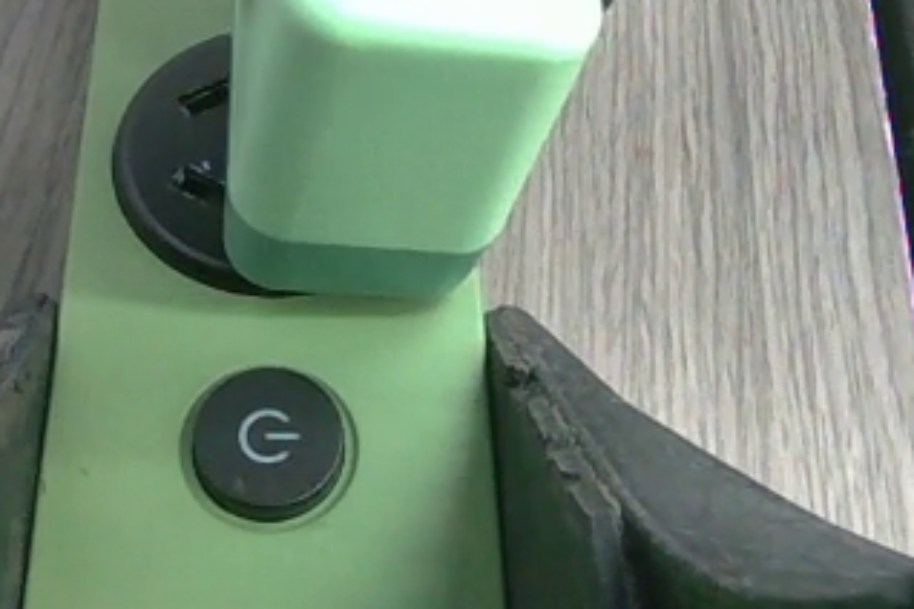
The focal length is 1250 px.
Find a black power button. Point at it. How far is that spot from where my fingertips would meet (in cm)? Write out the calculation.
Where the fingertips would meet: pixel (262, 333), depth: about 14.9 cm
Black power button: pixel (271, 417), depth: about 12.3 cm
Ahead = object depth - fingertip depth = 12.3 - 14.9 = -2.6 cm
Right of the fingertips: about 0.1 cm
Down from the fingertips: about 0.5 cm
Total distance = sqrt(ahead^2 + right^2 + down^2) = sqrt((-2.6)^2 + 0.1^2 + 0.5^2) = 2.6 cm
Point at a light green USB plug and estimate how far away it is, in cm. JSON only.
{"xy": [415, 1], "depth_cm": 9.4}
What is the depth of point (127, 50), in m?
0.15
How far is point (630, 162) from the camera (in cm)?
20.8
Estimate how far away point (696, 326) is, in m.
0.19
